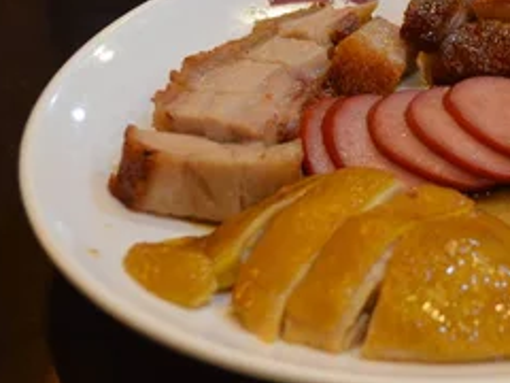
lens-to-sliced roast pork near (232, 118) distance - 0.650 meters.
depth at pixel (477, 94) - 0.664 meters.
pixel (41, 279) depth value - 0.621 meters.
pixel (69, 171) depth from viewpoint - 0.630 meters.
